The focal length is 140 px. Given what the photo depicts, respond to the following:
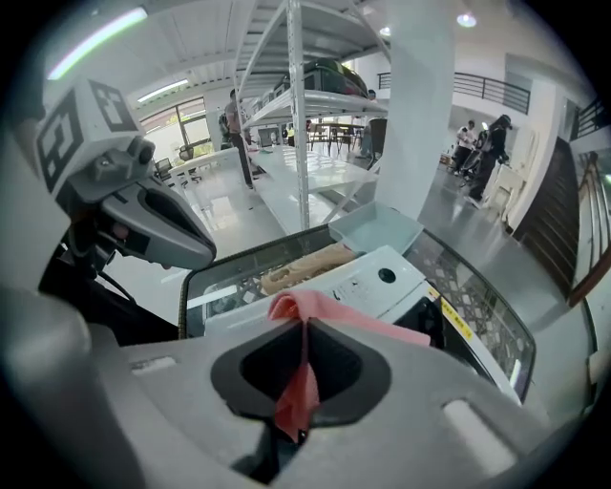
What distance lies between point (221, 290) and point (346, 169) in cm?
101.3

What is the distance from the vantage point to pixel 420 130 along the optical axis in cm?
42.3

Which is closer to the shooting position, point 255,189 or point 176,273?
point 176,273

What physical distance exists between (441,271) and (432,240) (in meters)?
0.106

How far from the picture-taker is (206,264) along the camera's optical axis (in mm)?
116

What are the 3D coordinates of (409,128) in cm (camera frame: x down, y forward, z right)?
(-51.5, 44.9, 44.3)

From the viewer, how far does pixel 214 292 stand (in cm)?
24.6

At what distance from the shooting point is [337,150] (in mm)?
3261

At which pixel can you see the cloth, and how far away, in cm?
[325, 310], 11.0 cm

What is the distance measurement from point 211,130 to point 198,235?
5.139m

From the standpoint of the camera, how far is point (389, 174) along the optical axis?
0.642 meters

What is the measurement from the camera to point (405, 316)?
12.4 centimetres

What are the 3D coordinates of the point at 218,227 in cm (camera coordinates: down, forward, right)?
(-21.5, 158.2, -110.0)

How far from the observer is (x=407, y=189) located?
0.627 m

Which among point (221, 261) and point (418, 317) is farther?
point (221, 261)

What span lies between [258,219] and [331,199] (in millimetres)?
889

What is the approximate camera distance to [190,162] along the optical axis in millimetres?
1335

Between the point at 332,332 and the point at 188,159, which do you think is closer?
the point at 332,332
